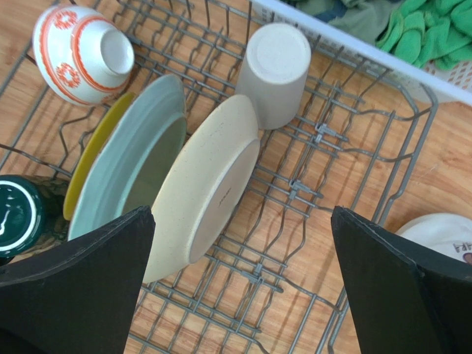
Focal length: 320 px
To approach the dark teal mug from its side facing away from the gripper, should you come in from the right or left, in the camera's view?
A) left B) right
A
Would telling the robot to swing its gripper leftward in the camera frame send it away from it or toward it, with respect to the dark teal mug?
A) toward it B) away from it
A
